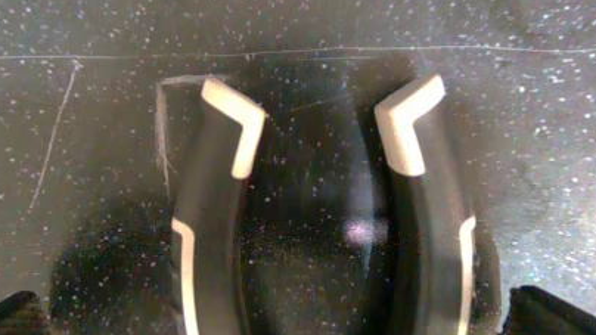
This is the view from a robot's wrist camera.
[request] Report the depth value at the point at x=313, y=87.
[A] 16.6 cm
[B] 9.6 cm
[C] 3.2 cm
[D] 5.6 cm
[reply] B
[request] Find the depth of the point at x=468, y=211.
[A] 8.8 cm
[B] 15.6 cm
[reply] A
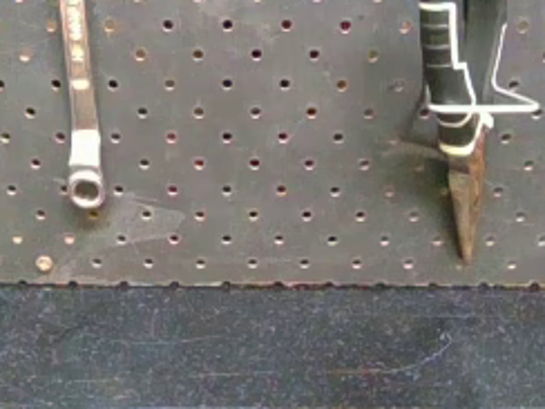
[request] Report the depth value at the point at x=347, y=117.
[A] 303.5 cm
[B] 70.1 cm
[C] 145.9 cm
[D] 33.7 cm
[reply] D
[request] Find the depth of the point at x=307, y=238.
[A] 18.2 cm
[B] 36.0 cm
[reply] B
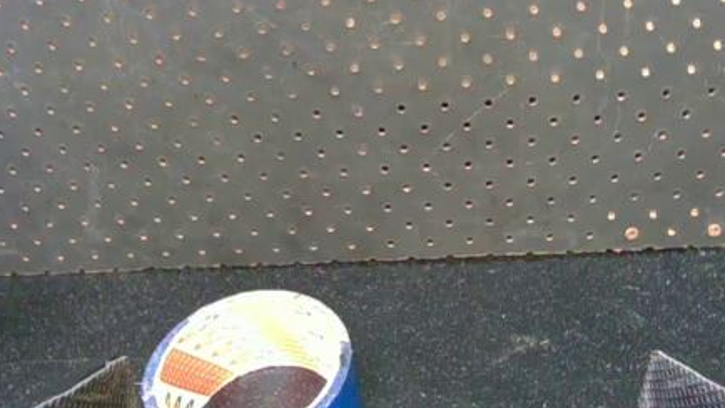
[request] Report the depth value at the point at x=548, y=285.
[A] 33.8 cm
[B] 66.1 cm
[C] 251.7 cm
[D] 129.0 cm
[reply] A
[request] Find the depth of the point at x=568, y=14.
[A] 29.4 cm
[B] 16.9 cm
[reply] A
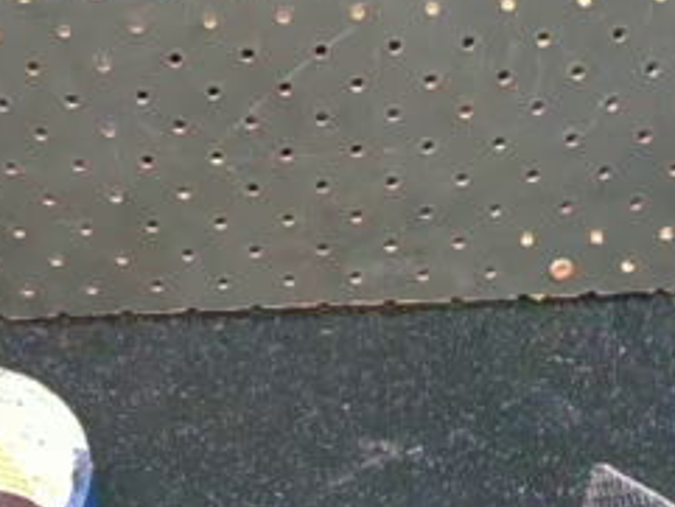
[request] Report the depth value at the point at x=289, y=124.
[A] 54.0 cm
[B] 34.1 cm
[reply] B
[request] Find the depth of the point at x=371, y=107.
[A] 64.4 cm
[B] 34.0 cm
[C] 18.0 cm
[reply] B
